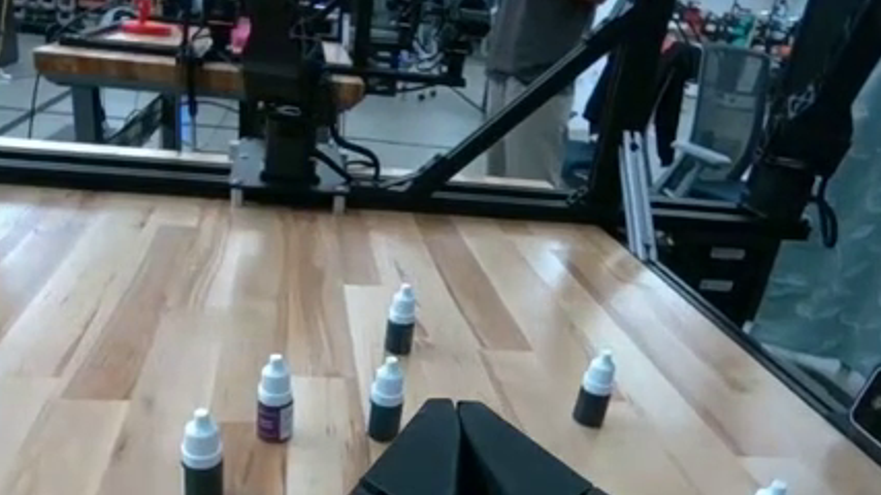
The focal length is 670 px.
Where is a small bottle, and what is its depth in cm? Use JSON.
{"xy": [277, 378], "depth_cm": 35.1}
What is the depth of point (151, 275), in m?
0.529
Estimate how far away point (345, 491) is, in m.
0.334
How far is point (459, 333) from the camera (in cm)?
50.0
